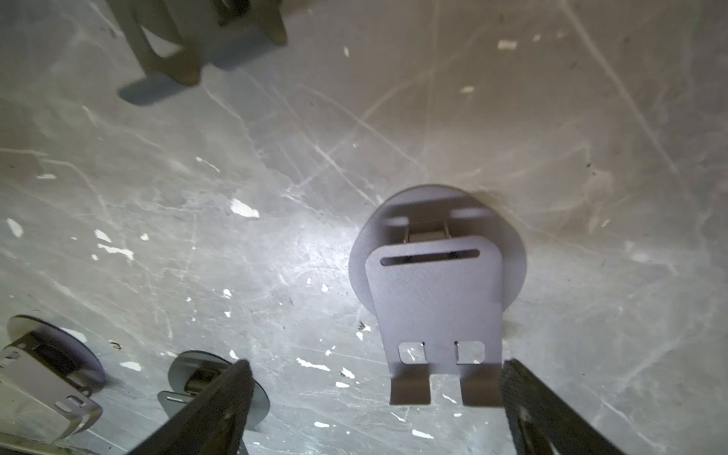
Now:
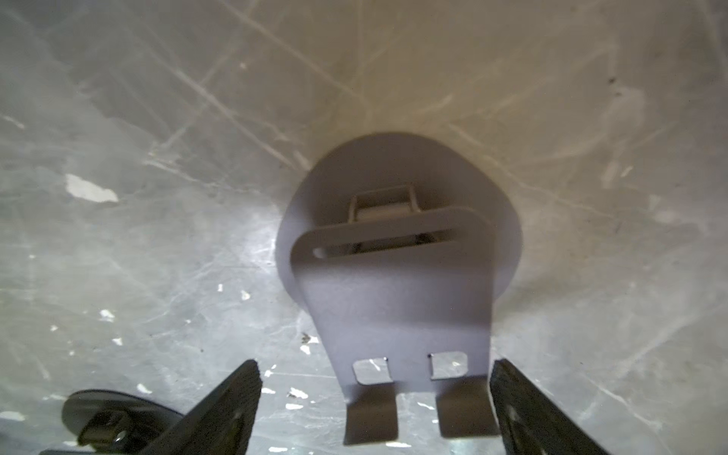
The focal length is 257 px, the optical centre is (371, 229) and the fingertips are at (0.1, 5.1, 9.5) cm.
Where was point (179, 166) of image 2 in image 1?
[302, 199]
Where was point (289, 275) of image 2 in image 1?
[358, 276]
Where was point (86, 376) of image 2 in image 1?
[197, 339]
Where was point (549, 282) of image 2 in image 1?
[552, 300]
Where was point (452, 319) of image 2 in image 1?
[473, 315]
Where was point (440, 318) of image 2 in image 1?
[465, 313]
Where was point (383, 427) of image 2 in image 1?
[417, 394]
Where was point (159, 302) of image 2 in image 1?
[264, 287]
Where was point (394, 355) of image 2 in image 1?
[430, 340]
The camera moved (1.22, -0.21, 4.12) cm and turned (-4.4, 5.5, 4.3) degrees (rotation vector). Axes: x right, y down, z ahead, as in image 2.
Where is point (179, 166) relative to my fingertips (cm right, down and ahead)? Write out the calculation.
Same point in image 1: (302, 199)
Lens distortion: small
Corrected for the turn = (302, 199) rotated by (4.4, -5.5, -4.3) degrees = (271, 184)
Parallax in x = 271 - 179 = 92 px
Pixels from centre = 271 - 371 = -100 px
Depth = (focal length · move right - pixels from centre · move ahead) / parallax = (257 · 1.22 - (-100) · 4.12) / 92 = (313.54 - (-412)) / 92 = 725.54 / 92 = 7.9 cm
Right of the camera ≈ -6.0 cm
Down from the camera ≈ -1.8 cm
From the fingertips = (right, down, depth) - fingertips = (-6.0, -1.8, 7.9) - (0.1, 5.1, 9.5) = (-6.1, -6.9, -1.6) cm
Between the fingers? no
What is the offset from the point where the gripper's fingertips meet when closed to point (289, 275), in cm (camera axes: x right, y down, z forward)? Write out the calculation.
Same point in image 1: (358, 276)
Lens distortion: small
Corrected for the turn = (358, 276) rotated by (4.4, -5.5, -4.3) degrees = (336, 258)
Parallax in x = 336 - 289 = 47 px
Pixels from centre = 336 - 371 = -35 px
Depth = (focal length · move right - pixels from centre · move ahead) / parallax = (257 · 1.22 - (-35) · 4.12) / 47 = (313.54 - (-144.2)) / 47 = 457.74 / 47 = 9.7 cm
Right of the camera = (x - centre x) · depth / focal length = (289 - 371) · 9.7 / 257 = -3.1 cm
Down from the camera = (y - centre y) · depth / focal length = (275 - 229) · 9.7 / 257 = 1.7 cm
From the fingertips = (right, down, depth) - fingertips = (-3.1, 1.7, 9.7) - (0.1, 5.1, 9.5) = (-3.2, -3.4, 0.2) cm
Between the fingers? no
